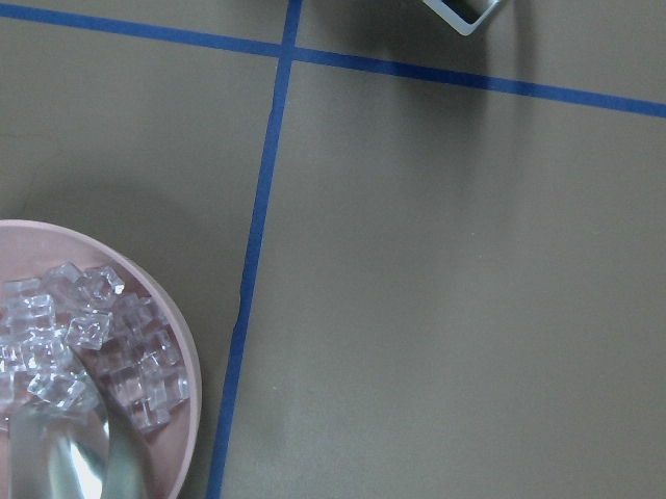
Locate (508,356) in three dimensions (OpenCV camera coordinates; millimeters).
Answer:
(127, 79, 350)

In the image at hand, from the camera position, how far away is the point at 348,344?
350mm

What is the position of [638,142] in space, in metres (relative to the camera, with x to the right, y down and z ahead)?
(0.225, -0.078, 0.354)

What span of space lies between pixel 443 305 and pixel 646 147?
0.190 meters

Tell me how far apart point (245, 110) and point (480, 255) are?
203mm

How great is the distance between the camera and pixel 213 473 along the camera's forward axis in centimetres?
34.7

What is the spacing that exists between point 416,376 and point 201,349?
15.8 centimetres

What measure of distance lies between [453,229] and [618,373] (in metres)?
0.160

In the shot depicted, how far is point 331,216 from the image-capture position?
1.158 feet

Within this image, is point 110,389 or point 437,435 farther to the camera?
point 437,435

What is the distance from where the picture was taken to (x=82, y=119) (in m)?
0.355

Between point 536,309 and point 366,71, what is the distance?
215 millimetres

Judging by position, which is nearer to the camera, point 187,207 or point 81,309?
point 81,309

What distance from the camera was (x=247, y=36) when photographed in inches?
14.04

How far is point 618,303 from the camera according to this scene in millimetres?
351

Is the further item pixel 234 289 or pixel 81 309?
pixel 234 289

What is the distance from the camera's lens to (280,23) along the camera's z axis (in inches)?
14.05

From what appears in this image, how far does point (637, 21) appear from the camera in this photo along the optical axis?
357mm

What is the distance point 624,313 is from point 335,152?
24.2 centimetres

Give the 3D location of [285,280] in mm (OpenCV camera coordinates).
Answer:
(-36, 24, 352)

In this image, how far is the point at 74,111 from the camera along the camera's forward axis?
0.355 meters
